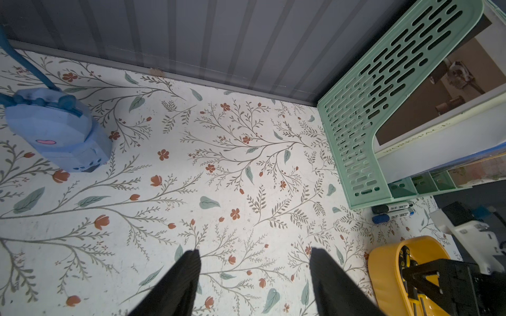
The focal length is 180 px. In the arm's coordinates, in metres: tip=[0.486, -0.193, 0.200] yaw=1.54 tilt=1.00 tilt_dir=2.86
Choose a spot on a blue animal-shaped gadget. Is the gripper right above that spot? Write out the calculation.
Blue animal-shaped gadget: at (46, 115)
Spot straight below the gripper: (204, 257)
Gap right in the image ≈ -0.162 m
Gap up in the image ≈ 0.102 m
Image right, in the arm's axes = (cos(yaw), sin(yaw)) = (cos(1.54), sin(1.54)) = (0.031, 1.000)
Image up, in the arm's axes = (-sin(yaw), cos(yaw)) = (-1.000, 0.031)
Move = gap right × image right + gap up × image up = -0.162 × (0.031, 1.000) + 0.102 × (-1.000, 0.031) = (-0.107, -0.159) m
Target = tip + move = (0.486, -0.193) + (-0.107, -0.159) = (0.379, -0.352) m
Distance to move = √((-0.107)² + (-0.159)²) = 0.192 m
Lined up (within 0.02 m)? 0.192 ≥ 0.02, so no
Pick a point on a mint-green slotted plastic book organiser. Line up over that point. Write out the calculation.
Mint-green slotted plastic book organiser: at (368, 94)
Spot straight below the gripper: (204, 257)
Gap right in the image ≈ 0.254 m
Gap up in the image ≈ 0.256 m
Image right, in the arm's axes = (cos(yaw), sin(yaw)) = (cos(1.54), sin(1.54)) = (0.031, 1.000)
Image up, in the arm's axes = (-sin(yaw), cos(yaw)) = (-1.000, 0.031)
Move = gap right × image right + gap up × image up = 0.254 × (0.031, 1.000) + 0.256 × (-1.000, 0.031) = (-0.248, 0.262) m
Target = tip + move = (0.486, -0.193) + (-0.248, 0.262) = (0.238, 0.069) m
Distance to move = √((-0.248)² + 0.262²) = 0.361 m
Already lined up (within 0.02 m)? 0.361 ≥ 0.02, so no
